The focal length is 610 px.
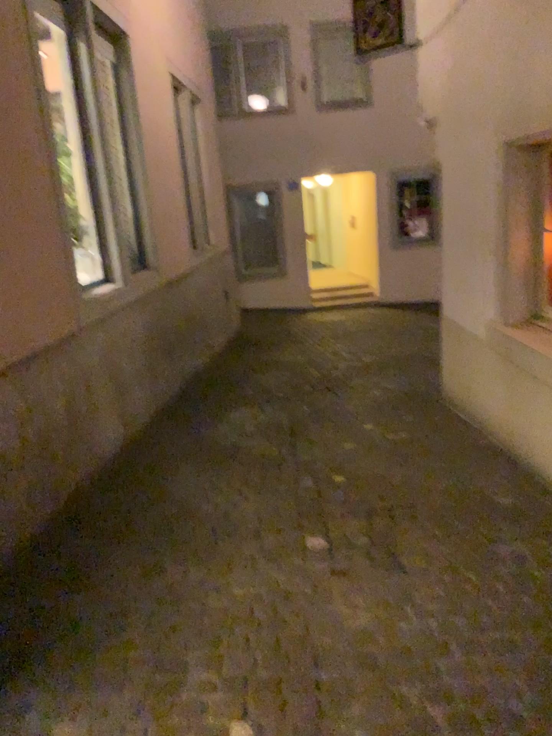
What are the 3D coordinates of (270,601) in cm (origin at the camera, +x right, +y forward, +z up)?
(-2, 235, -92)

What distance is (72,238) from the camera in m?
3.97

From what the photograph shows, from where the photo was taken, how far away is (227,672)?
1953mm

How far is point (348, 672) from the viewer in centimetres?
191

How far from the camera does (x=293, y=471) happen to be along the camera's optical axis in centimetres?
385

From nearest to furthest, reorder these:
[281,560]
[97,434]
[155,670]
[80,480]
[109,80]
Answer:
[155,670]
[281,560]
[80,480]
[97,434]
[109,80]

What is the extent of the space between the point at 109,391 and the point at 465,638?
2.86 m

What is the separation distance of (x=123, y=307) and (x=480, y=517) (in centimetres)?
297

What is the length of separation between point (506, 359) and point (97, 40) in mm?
3743

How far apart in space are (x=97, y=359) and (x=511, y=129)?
9.23 feet

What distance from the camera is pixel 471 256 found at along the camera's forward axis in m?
4.09

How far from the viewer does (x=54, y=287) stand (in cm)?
346

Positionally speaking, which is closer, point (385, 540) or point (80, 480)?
point (385, 540)

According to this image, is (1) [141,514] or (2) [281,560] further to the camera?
(1) [141,514]

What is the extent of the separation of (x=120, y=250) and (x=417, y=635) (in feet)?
12.4

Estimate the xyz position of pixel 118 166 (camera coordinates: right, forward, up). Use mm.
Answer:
(-1250, 4895, 1540)

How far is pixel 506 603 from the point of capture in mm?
2191

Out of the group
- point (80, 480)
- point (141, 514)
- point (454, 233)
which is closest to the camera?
point (141, 514)

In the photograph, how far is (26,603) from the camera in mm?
2457

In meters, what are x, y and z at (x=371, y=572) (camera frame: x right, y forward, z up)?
(0.39, 2.51, -0.87)

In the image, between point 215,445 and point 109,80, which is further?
point 109,80

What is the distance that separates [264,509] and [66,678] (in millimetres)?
1463

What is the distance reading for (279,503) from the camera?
3350 mm
